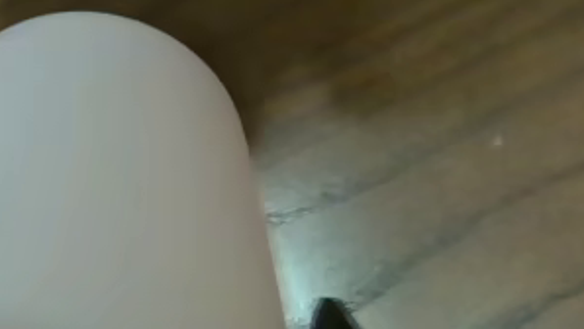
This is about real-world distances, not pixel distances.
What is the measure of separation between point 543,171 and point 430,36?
0.121ft

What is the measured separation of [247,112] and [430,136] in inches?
1.48

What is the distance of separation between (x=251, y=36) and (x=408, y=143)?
39mm

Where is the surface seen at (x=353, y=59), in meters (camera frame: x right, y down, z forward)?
(0.012, -0.021, 0.127)

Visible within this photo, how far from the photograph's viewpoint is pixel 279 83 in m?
0.129

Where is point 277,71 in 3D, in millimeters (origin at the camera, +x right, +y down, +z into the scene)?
(-3, -19, 129)

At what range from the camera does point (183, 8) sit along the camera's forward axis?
12.5 cm

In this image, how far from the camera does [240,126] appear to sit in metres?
0.133

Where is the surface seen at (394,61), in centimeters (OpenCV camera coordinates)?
(2.0, -2.1, 12.7)

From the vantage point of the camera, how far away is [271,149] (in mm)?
134

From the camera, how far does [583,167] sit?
13.3cm

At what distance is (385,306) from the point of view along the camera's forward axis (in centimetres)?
14.4

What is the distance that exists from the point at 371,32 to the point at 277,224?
0.045 meters

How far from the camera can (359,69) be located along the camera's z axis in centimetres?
12.8

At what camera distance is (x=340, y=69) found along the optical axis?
0.128 m

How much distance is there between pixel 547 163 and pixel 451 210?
2.1 cm

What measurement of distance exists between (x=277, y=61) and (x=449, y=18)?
35 mm

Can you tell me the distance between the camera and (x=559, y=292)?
0.464 feet
